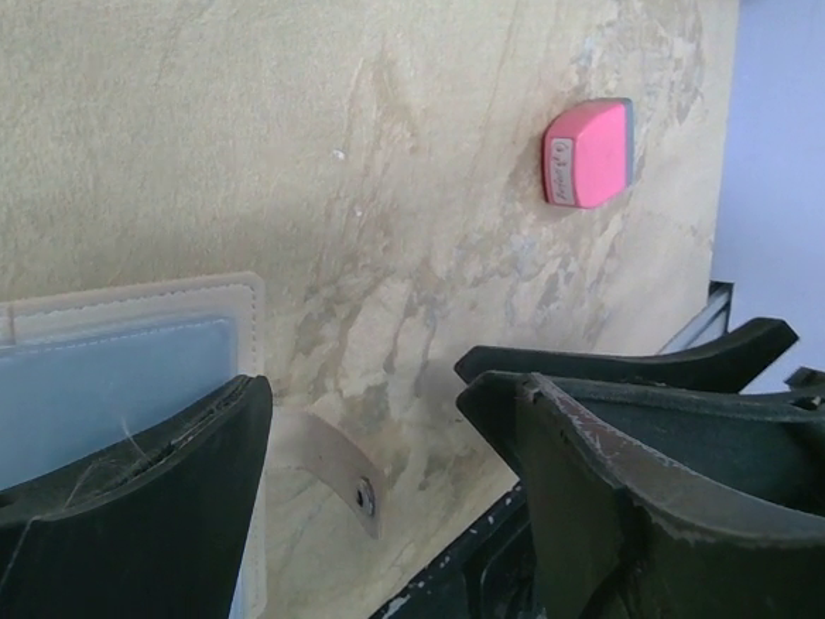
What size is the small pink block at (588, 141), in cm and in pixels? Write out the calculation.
Real span ≈ 4.6 cm
Edge pixels: (588, 102), (588, 207)
Span in the image = 207 - 102 = 105 px
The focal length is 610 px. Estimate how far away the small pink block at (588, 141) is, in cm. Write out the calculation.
Distance from the camera = focal length * real span / span in the image = 610 * 4.6 / 105 = 26.7 cm
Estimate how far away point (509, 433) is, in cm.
15.5
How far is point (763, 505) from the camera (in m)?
0.072
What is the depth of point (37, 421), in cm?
12.3
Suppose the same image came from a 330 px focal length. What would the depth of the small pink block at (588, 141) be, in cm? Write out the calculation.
Distance from the camera = focal length * real span / span in the image = 330 * 4.6 / 105 = 14.5 cm
